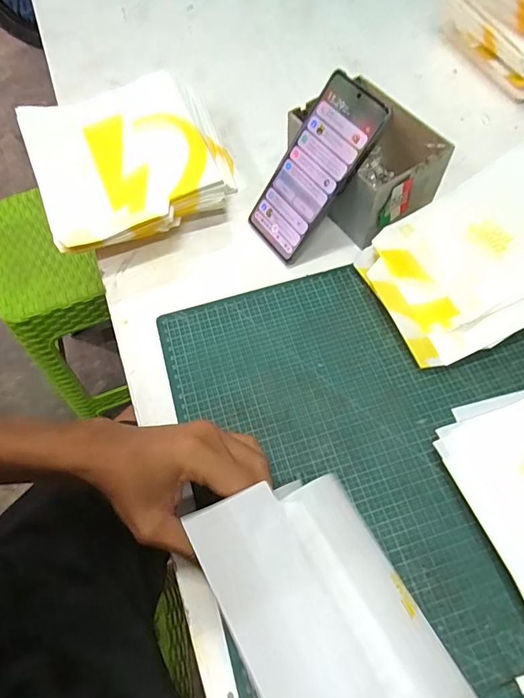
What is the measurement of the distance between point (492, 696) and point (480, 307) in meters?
0.284

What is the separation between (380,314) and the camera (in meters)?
0.425

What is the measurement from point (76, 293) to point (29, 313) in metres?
0.078

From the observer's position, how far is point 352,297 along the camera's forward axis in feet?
1.428

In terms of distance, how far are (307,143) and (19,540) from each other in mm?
471

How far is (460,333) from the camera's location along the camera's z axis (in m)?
0.385

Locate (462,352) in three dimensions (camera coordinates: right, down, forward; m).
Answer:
(0.174, 0.003, 0.384)

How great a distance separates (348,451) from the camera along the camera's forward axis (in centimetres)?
36.7

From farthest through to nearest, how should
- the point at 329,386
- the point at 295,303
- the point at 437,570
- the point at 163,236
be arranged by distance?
the point at 163,236 → the point at 295,303 → the point at 329,386 → the point at 437,570

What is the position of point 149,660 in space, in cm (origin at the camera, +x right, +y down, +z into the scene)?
(-10.4, 28.9, 41.1)

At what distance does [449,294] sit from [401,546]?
212mm

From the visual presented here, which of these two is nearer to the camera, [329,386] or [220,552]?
[220,552]

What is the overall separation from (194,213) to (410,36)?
17.74 inches

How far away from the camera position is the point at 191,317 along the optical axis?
43.1 centimetres

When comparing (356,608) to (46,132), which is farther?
(46,132)

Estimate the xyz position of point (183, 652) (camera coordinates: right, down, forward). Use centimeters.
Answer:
(-9.1, 35.2, 51.4)

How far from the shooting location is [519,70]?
0.538 metres

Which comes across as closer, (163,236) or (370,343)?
(370,343)

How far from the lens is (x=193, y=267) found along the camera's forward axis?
47.1 cm

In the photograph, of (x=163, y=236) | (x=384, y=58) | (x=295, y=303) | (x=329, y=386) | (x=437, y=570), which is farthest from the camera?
(x=384, y=58)

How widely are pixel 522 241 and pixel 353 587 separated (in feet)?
1.123

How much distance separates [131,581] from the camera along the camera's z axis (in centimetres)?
43.4

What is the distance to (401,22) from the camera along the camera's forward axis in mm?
662
